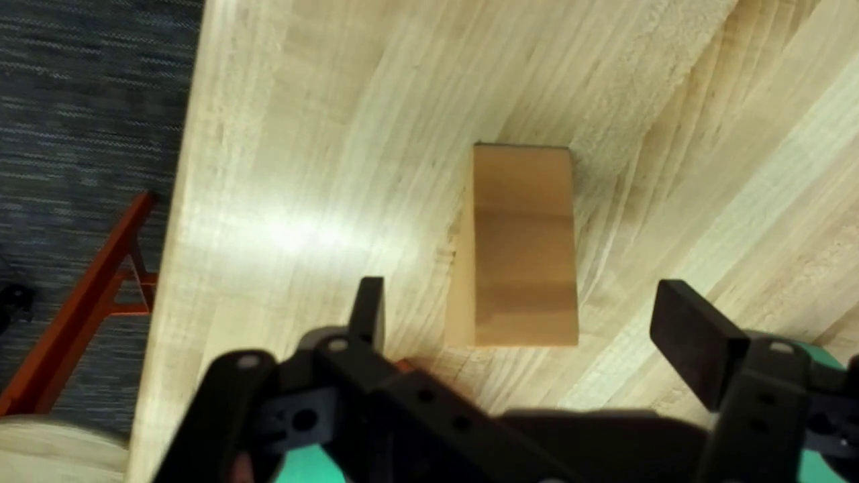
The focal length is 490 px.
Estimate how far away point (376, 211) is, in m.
0.197
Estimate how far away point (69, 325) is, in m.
0.865
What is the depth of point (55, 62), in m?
0.992
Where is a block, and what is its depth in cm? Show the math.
Location: (511, 294)
Opposite edges: (511, 145), (511, 345)
Apparent size = 345 − 145 = 200 px
Actual size ≈ 7.3 cm
Depth = focal length × actual size / apparent size = 490 × 7.3 / 200 = 17.9 cm
